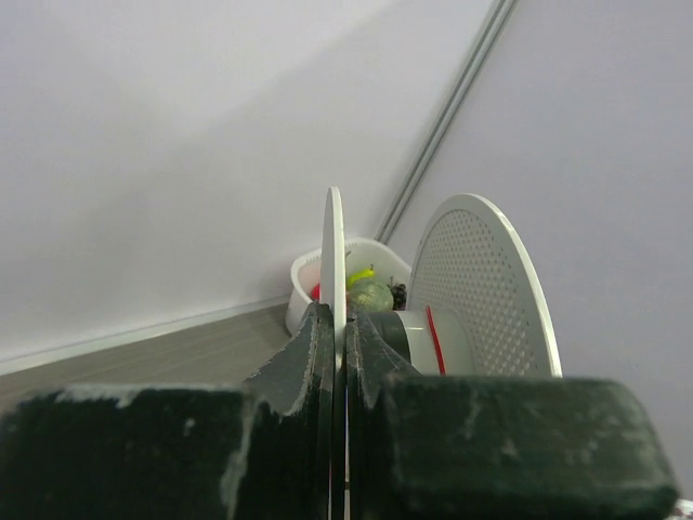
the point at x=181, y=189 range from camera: 67.9 cm.
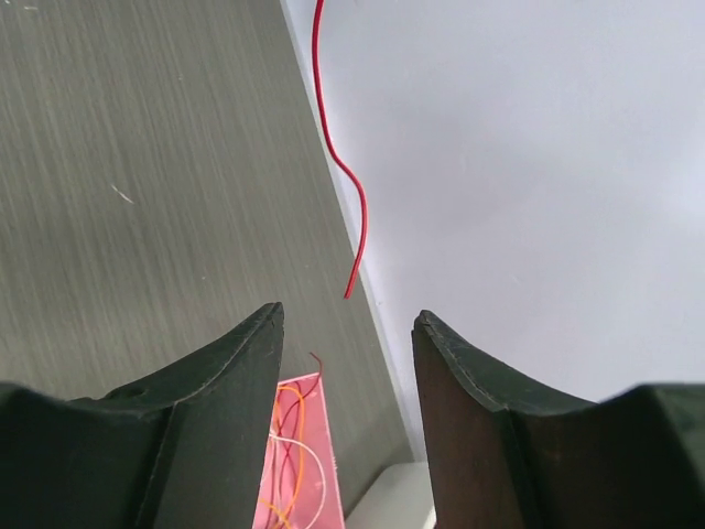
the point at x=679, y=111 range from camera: 44.1 cm.
